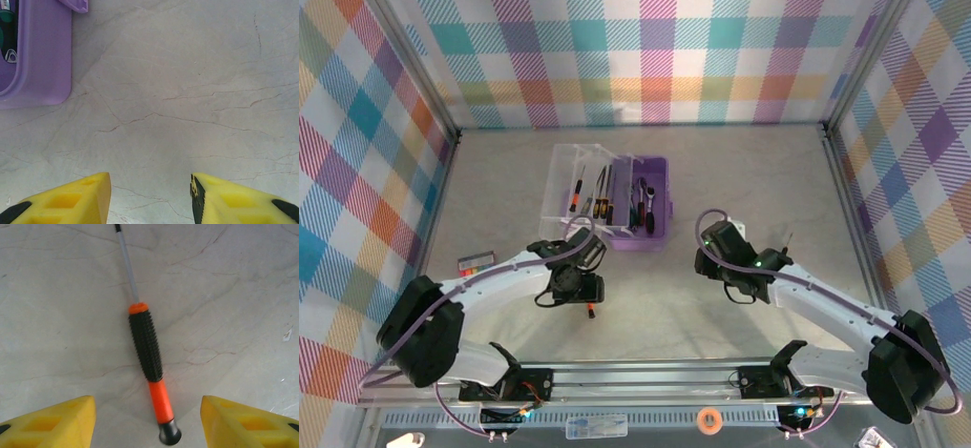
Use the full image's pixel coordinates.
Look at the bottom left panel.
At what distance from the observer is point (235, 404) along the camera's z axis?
0.256ft

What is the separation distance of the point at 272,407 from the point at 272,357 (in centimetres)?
4.4

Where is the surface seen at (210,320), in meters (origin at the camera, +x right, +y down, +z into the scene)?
(0.038, -0.010, 0.112)

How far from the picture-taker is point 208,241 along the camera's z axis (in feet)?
0.320

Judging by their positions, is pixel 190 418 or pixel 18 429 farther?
pixel 190 418

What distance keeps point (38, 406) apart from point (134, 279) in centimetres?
10.1

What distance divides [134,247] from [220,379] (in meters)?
0.100

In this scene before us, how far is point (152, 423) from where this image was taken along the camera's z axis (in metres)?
0.131

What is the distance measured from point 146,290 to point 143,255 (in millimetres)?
19

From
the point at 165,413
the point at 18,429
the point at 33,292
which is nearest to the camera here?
the point at 18,429

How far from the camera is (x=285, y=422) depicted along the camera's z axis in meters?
0.064

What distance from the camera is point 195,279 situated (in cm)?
10.3

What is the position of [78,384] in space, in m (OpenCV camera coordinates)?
(-0.043, 0.030, 0.115)

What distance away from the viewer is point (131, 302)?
4.06 inches

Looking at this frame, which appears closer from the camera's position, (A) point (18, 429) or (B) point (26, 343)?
(A) point (18, 429)

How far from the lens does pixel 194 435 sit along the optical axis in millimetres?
139

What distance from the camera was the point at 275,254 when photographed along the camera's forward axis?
0.339 feet

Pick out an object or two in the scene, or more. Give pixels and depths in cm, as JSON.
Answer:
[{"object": "screwdriver", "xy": [146, 346], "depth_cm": 10.2}]
